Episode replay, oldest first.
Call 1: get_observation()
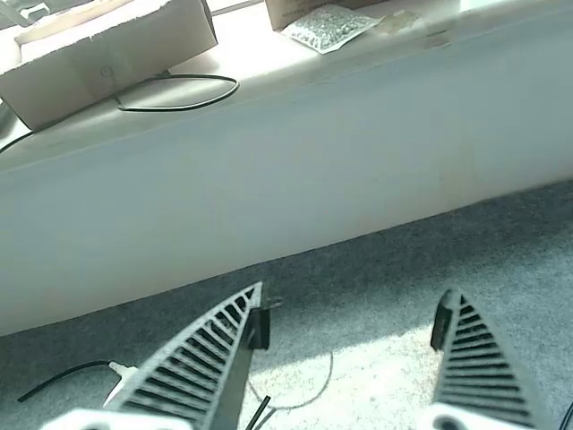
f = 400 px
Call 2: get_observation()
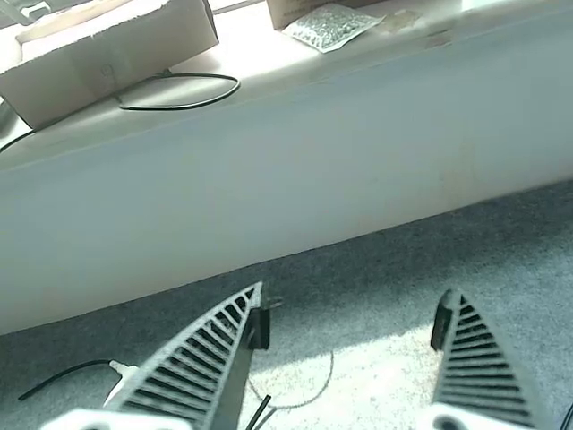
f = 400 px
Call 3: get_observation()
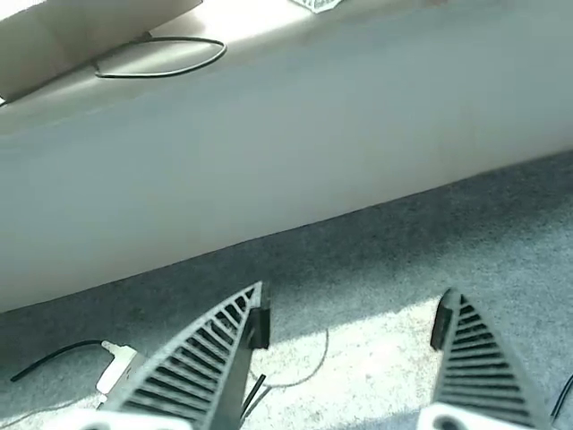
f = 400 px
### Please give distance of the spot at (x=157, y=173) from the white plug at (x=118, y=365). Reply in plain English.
A string stretched from the spot at (x=157, y=173) to the white plug at (x=118, y=365) would measure 20.0 cm.

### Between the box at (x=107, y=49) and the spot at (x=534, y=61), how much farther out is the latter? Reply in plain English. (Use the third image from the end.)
Taking the box at (x=107, y=49) as the reference, the spot at (x=534, y=61) is farther away by 6.5 cm.

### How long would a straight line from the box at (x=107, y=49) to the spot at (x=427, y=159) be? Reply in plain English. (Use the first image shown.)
Straight-line distance, the box at (x=107, y=49) to the spot at (x=427, y=159): 33.2 cm.

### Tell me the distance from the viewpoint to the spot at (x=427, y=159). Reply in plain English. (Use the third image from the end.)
The estimated depth of the spot at (x=427, y=159) from the camera is 45.3 cm.

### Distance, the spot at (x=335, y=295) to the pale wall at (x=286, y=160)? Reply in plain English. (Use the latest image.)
Taking depth into account, the spot at (x=335, y=295) and the pale wall at (x=286, y=160) are 15.5 cm apart.

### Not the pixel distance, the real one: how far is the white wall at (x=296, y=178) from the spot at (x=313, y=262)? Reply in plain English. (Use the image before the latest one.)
The direct distance between the white wall at (x=296, y=178) and the spot at (x=313, y=262) works out to 12.0 cm.

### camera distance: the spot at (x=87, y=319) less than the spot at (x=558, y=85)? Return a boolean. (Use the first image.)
false

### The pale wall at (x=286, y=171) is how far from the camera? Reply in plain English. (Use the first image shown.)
The distance from the camera to the pale wall at (x=286, y=171) comes out to 43.2 cm.

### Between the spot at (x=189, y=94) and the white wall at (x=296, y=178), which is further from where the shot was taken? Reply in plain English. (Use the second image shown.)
Of the white wall at (x=296, y=178) and the spot at (x=189, y=94), the one farther from the camera is the white wall at (x=296, y=178).

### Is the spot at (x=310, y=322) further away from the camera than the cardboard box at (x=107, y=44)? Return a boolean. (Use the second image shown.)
true

